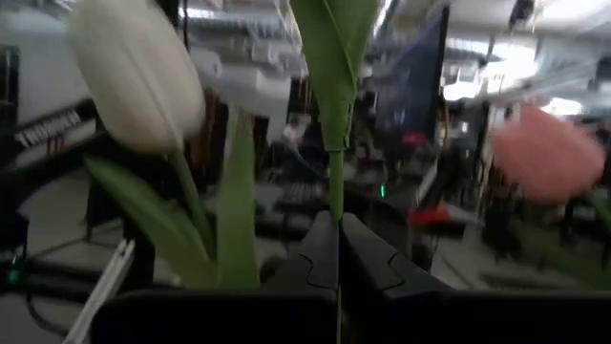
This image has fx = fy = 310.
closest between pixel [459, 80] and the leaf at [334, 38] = The leaf at [334, 38].
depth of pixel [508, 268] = 11.4 ft.
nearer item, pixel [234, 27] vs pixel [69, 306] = Pixel [69, 306].
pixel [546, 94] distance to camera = 13.2 ft.
